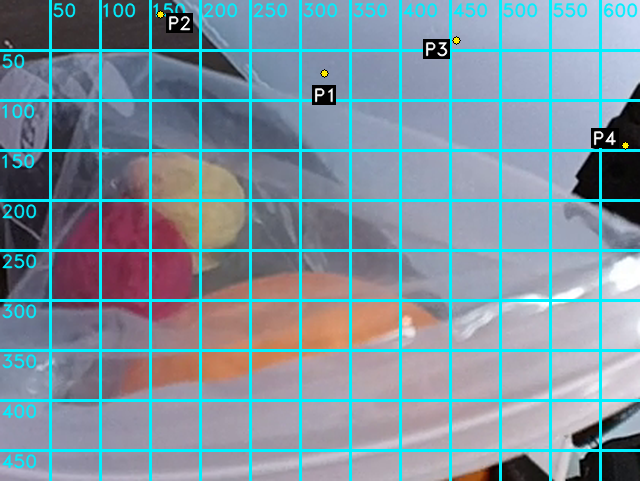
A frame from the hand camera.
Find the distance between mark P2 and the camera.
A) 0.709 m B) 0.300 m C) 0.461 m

C) 0.461 m

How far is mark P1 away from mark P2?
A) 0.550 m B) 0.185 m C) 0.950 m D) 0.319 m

B) 0.185 m

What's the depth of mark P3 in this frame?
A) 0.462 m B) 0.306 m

A) 0.462 m

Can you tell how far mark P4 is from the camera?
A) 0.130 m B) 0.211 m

A) 0.130 m

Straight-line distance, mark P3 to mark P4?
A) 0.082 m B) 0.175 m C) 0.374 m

C) 0.374 m

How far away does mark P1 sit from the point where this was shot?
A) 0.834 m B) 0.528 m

B) 0.528 m

